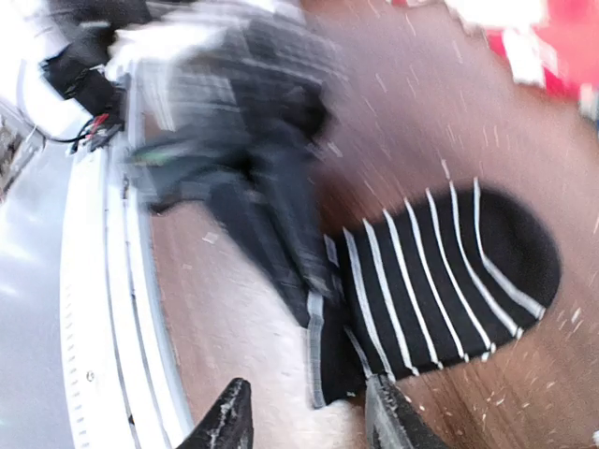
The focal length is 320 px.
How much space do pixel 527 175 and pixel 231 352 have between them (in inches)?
7.79

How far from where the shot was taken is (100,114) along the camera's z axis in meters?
0.387

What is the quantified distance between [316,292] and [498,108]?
6.69 inches

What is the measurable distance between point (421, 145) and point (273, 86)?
0.355 feet

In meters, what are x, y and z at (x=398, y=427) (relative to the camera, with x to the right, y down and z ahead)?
(0.022, 0.049, 0.063)

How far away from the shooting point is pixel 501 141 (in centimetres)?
16.6

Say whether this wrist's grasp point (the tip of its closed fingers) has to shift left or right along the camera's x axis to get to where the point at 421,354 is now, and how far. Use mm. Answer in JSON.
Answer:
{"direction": "right", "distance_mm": 52}

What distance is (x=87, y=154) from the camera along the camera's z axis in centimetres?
38.7

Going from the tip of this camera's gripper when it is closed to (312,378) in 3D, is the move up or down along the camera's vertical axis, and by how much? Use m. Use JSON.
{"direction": "down", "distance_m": 0.023}

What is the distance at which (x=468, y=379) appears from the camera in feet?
0.389

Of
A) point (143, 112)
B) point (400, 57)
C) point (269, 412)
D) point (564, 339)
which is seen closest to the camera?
point (564, 339)

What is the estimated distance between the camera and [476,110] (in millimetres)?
182

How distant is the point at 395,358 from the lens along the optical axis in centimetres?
13.3

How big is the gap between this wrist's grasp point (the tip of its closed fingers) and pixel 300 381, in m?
0.061

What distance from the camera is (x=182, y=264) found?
21.3 cm

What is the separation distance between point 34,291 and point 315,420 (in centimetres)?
37.1

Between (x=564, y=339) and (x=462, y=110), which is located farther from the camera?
(x=462, y=110)

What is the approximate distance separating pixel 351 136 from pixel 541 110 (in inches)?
5.38

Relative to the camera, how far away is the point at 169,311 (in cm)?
19.8

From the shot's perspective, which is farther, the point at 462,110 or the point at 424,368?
the point at 462,110

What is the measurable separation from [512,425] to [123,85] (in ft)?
2.072

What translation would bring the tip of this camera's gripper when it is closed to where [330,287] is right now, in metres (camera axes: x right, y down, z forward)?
(0.010, -0.026, 0.046)

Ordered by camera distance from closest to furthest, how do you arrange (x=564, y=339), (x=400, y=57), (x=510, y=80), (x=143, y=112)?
(x=564, y=339)
(x=510, y=80)
(x=400, y=57)
(x=143, y=112)

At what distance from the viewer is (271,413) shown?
14.3cm

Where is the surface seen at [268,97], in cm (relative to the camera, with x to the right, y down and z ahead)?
(-1.4, -5.0, 12.1)

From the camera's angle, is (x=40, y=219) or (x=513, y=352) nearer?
(x=513, y=352)

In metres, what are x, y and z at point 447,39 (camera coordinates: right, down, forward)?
(0.125, -0.159, 0.226)
